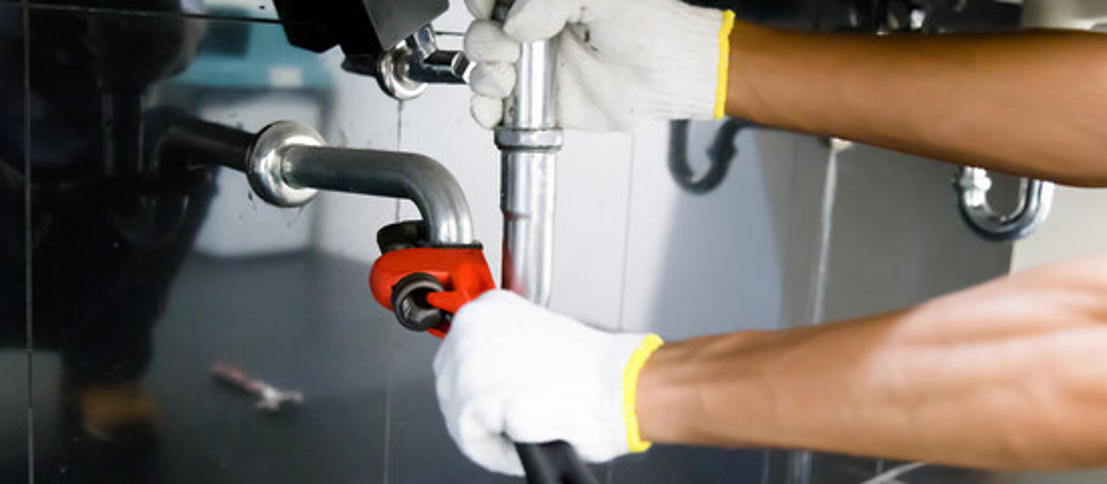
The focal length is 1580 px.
Question: Estimate the physical length of the yellow glove cuff @ [632, 390] from the picture.
Answer: Roughly 0.071 m

Question: Any idea how wide the shiny metal fitting @ [275, 162] is?
Answer: Roughly 0.065 m

Question: For my lab report, what is the width of the white work glove @ [537, 382]?
Answer: Roughly 0.097 m

Question: Looking at this photo, what's the depth of the yellow glove cuff @ [632, 390]?
Answer: Roughly 0.932 m

Question: Not the pixel distance, the real one: how far is the yellow glove cuff @ [632, 390] from the red pipe wrench @ [426, 279]?
Answer: Roughly 0.166 m

Question: How far are the shiny metal fitting @ [275, 162] and the white work glove @ [537, 382] from each other?
Answer: Roughly 0.410 m

